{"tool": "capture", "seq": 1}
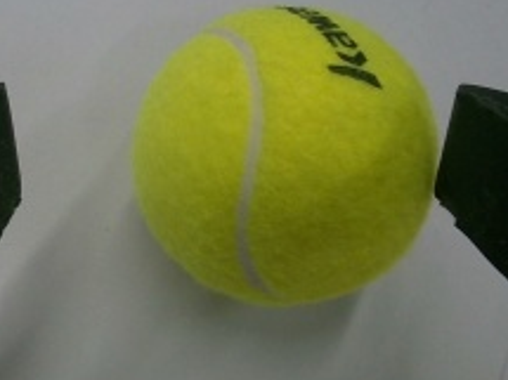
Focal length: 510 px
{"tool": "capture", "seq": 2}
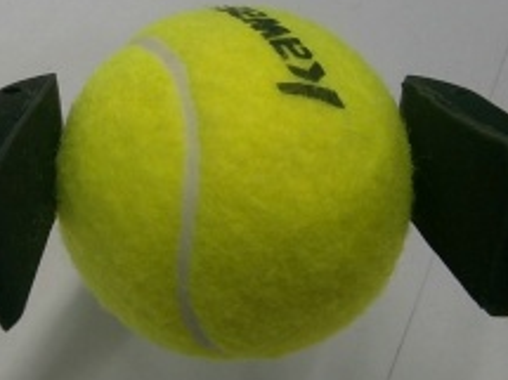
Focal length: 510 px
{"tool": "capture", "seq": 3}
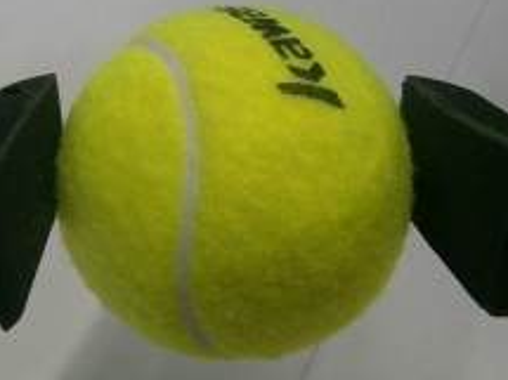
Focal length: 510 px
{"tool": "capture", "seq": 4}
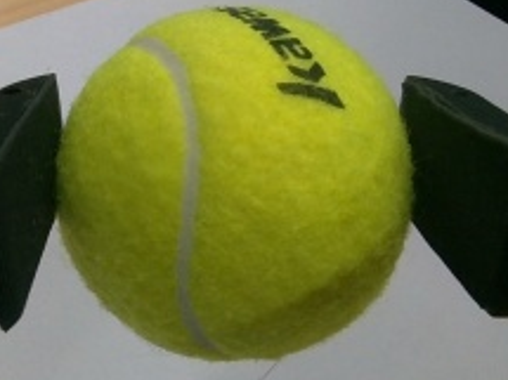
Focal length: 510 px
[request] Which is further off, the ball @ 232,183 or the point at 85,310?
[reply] the point at 85,310
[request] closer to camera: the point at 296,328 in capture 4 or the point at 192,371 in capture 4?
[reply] the point at 296,328 in capture 4
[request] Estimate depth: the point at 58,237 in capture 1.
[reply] about 130 millimetres
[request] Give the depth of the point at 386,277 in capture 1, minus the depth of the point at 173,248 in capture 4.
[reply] 85 millimetres
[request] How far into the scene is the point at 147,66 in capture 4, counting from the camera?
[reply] about 71 millimetres
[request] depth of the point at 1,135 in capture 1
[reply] about 87 millimetres
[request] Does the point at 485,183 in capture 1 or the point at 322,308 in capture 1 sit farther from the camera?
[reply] the point at 322,308 in capture 1
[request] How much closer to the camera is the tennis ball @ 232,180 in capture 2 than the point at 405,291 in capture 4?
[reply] 250 millimetres
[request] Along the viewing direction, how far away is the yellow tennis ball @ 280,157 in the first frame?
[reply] about 89 millimetres
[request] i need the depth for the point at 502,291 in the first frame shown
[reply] about 163 millimetres
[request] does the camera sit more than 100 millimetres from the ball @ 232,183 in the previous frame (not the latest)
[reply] no
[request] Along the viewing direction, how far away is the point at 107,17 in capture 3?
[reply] about 226 millimetres
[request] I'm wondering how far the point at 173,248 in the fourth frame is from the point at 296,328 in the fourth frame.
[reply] about 22 millimetres
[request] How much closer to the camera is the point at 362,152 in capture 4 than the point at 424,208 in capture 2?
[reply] 27 millimetres
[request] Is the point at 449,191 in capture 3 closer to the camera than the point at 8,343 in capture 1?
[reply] yes
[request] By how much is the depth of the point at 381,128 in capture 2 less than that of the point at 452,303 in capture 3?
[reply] 138 millimetres
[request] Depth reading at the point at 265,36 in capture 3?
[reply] about 72 millimetres
